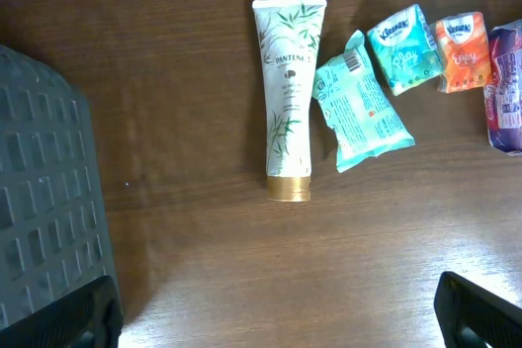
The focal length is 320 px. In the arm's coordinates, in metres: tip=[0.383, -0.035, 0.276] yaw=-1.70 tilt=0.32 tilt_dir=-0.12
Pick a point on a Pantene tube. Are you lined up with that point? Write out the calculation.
Pantene tube: pixel (289, 19)
Spot straight below the gripper: (279, 181)
Gap right in the image ≈ 0.008 m
Gap up in the image ≈ 0.165 m
Image right, in the arm's axes = (cos(yaw), sin(yaw)) = (cos(-1.70), sin(-1.70)) = (-0.129, -0.992)
Image up, in the arm's axes = (-sin(yaw), cos(yaw)) = (0.992, -0.129)
Move = gap right × image right + gap up × image up = 0.008 × (-0.129, -0.992) + 0.165 × (0.992, -0.129) = (0.163, -0.029) m
New position = tip + move = (0.383, -0.035) + (0.163, -0.029) = (0.546, -0.064) m
Length of the move = √(0.163² + (-0.029)²) = 0.166 m
Lined up (within 0.02 m)? 0.166 ≥ 0.02, so no
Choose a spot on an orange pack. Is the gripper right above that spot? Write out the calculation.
Orange pack: pixel (460, 30)
Spot straight below the gripper: (279, 181)
Gap right in the image ≈ 0.184 m
Gap up in the image ≈ 0.157 m
Image right, in the arm's axes = (cos(yaw), sin(yaw)) = (cos(-1.70), sin(-1.70)) = (-0.129, -0.992)
Image up, in the arm's axes = (-sin(yaw), cos(yaw)) = (0.992, -0.129)
Move = gap right × image right + gap up × image up = 0.184 × (-0.129, -0.992) + 0.157 × (0.992, -0.129) = (0.132, -0.203) m
New position = tip + move = (0.383, -0.035) + (0.132, -0.203) = (0.515, -0.238) m
Length of the move = √(0.132² + (-0.203)²) = 0.242 m
Lined up (within 0.02 m)? 0.242 ≥ 0.02, so no
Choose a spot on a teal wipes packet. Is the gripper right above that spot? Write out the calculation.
Teal wipes packet: pixel (363, 120)
Spot straight below the gripper: (279, 181)
Gap right in the image ≈ 0.085 m
Gap up in the image ≈ 0.063 m
Image right, in the arm's axes = (cos(yaw), sin(yaw)) = (cos(-1.70), sin(-1.70)) = (-0.129, -0.992)
Image up, in the arm's axes = (-sin(yaw), cos(yaw)) = (0.992, -0.129)
Move = gap right × image right + gap up × image up = 0.085 × (-0.129, -0.992) + 0.063 × (0.992, -0.129) = (0.052, -0.092) m
New position = tip + move = (0.383, -0.035) + (0.052, -0.092) = (0.435, -0.127) m
Length of the move = √(0.052² + (-0.092)²) = 0.106 m
Lined up (within 0.02 m)? 0.106 ≥ 0.02, so no
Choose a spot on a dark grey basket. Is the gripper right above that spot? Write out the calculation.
Dark grey basket: pixel (36, 237)
Spot straight below the gripper: (279, 181)
Gap right in the image ≈ -0.185 m
Gap up in the image ≈ -0.033 m
Image right, in the arm's axes = (cos(yaw), sin(yaw)) = (cos(-1.70), sin(-1.70)) = (-0.129, -0.992)
Image up, in the arm's axes = (-sin(yaw), cos(yaw)) = (0.992, -0.129)
Move = gap right × image right + gap up × image up = -0.185 × (-0.129, -0.992) + (-0.033) × (0.992, -0.129) = (-0.009, 0.188) m
New position = tip + move = (0.383, -0.035) + (-0.009, 0.188) = (0.374, 0.153) m
Length of the move = √((-0.009)² + 0.188²) = 0.188 m
Lined up (within 0.02 m)? 0.188 ≥ 0.02, so no
